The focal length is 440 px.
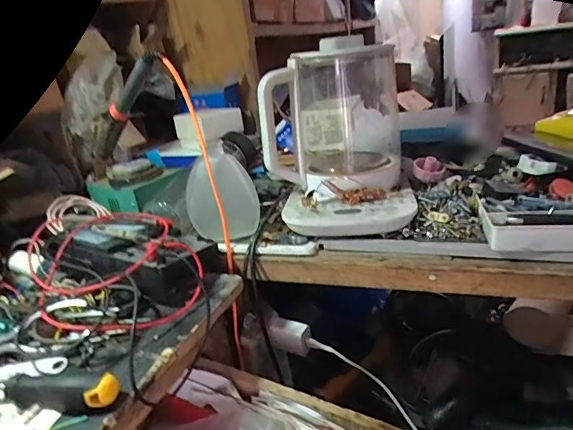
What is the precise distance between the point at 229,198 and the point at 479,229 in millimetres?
307

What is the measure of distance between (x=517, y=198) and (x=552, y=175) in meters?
0.072

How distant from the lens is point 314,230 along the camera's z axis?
20.91 inches

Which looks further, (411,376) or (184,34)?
(184,34)

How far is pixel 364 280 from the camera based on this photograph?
50.5cm

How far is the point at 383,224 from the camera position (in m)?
0.510

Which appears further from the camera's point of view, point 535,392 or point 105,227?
point 535,392

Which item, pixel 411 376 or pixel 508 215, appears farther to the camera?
pixel 411 376

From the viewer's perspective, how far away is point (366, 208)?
0.536m

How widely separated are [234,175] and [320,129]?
0.192 metres

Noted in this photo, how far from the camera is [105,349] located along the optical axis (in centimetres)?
43.1

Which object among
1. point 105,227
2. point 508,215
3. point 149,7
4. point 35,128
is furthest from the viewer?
point 149,7

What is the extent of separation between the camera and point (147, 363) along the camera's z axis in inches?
16.01

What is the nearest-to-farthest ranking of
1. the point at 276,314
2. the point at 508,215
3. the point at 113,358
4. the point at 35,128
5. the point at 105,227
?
the point at 113,358, the point at 508,215, the point at 105,227, the point at 276,314, the point at 35,128

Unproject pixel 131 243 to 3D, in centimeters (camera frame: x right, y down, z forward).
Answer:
(-17.5, 3.2, 49.8)

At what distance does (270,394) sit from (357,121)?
417mm

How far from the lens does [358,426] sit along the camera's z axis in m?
0.445

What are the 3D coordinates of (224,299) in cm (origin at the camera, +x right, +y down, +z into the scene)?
(-6.9, 9.4, 49.0)

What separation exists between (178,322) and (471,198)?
368mm

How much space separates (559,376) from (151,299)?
1.936 feet

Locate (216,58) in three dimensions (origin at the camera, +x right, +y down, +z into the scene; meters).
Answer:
(-0.163, -0.366, 1.026)

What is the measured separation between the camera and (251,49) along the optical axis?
98.0 cm

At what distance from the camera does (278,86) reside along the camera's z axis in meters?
0.562
